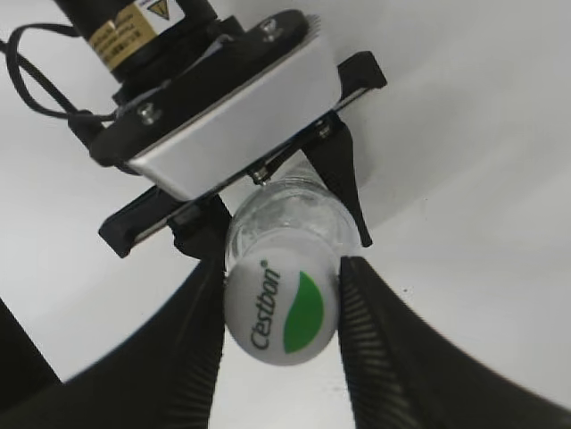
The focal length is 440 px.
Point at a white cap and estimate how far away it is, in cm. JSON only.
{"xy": [282, 294], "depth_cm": 10.7}
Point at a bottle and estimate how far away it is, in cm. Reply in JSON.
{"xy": [292, 231], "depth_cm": 12.0}
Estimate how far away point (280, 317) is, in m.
0.108
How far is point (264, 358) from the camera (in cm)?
11.1
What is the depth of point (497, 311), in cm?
28.7
